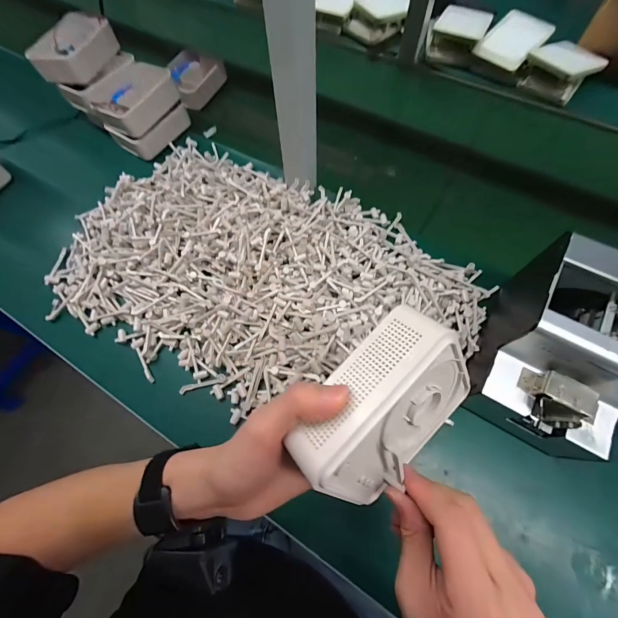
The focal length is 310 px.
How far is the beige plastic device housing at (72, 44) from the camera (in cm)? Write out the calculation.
Edges: (44, 78), (108, 21)
Real span ~ 15.0 cm
Span in pixels = sqrt((108 - 44)**2 + (78 - 21)**2) = 86 px
Depth = focal length * real span / span in pixels = 310 * 15.0 / 86 = 54.1 cm
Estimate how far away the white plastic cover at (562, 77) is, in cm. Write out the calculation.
Edges: (516, 85), (608, 60)
Real span ~ 18.4 cm
Span in pixels = sqrt((608 - 516)**2 + (85 - 60)**2) = 95 px
Depth = focal length * real span / span in pixels = 310 * 18.4 / 95 = 60.0 cm
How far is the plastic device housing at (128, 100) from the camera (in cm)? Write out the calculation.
Edges: (106, 124), (166, 68)
Real span ~ 14.6 cm
Span in pixels = sqrt((166 - 106)**2 + (124 - 68)**2) = 82 px
Depth = focal length * real span / span in pixels = 310 * 14.6 / 82 = 55.2 cm
